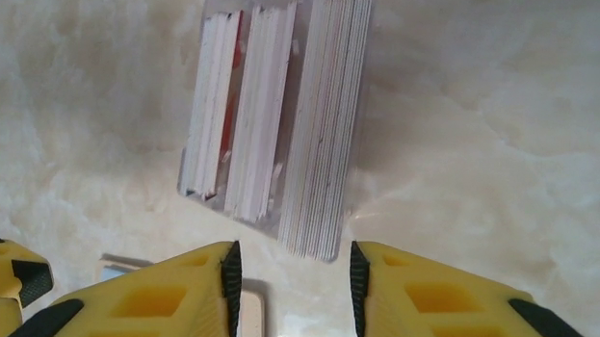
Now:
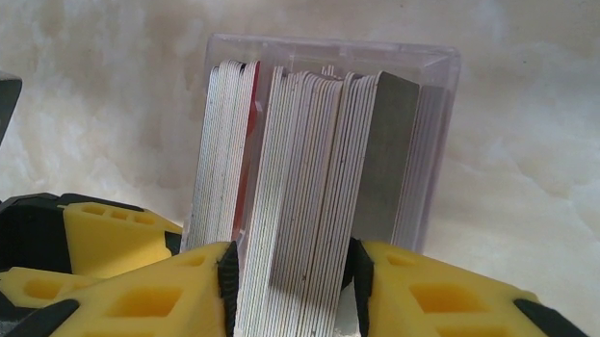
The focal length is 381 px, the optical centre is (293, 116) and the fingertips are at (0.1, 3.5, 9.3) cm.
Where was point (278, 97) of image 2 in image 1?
[257, 24]
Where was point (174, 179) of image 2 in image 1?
[171, 142]
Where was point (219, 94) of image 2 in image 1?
[211, 36]
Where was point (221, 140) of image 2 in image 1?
[212, 71]
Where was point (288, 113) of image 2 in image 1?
[265, 34]
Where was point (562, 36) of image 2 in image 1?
out of view
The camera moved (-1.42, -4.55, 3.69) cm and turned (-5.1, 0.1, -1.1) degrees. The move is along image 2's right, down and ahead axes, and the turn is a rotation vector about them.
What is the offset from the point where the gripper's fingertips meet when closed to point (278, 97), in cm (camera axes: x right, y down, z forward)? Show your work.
Same point in image 1: (257, 24)
Lens distortion: small
Corrected for the turn = (257, 24) rotated by (5.1, -0.1, 1.1) degrees = (258, -14)
Shift in y = -14 - 97 = -111 px
Pixels from centre = -14 - 116 = -130 px
Depth = (focal length · move down - pixels from centre · move ahead) / shift = (381 · (-4.55) - (-130) · 3.69) / (-111) = (-1733.55 - (-479.7)) / (-111) = -1253.85 / (-111) = 11.3 cm
Right of the camera = (x - centre x) · depth / focal length = (278 - 293) · 11.3 / 381 = -0.4 cm
Down from the camera = (y - centre y) · depth / focal length = (97 - 116) · 11.3 / 381 = -0.6 cm
Offset = (right, down, depth) - fingertips = (-0.4, -0.6, 11.3) - (0.1, 3.5, 9.3) = (-0.5, -4.1, 2.0) cm
Would closing now pinch that exact spot? no
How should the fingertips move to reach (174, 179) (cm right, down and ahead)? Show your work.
Same point in image 1: (171, 142)
Lens distortion: small
Corrected for the turn = (171, 142) rotated by (5.1, -0.1, 1.1) degrees = (170, 106)
Shift in y = 106 - 179 = -73 px
Pixels from centre = 106 - 116 = -10 px
Depth = (focal length · move down - pixels from centre · move ahead) / shift = (381 · (-4.55) - (-10) · 3.69) / (-73) = (-1733.55 - (-36.9)) / (-73) = -1696.65 / (-73) = 23.2 cm
Right of the camera = (x - centre x) · depth / focal length = (174 - 293) · 23.2 / 381 = -7.2 cm
Down from the camera = (y - centre y) · depth / focal length = (179 - 116) · 23.2 / 381 = 3.8 cm
Offset = (right, down, depth) - fingertips = (-7.2, 3.8, 23.2) - (0.1, 3.5, 9.3) = (-7.3, 0.3, 13.9) cm
Would closing now pinch that exact spot? no
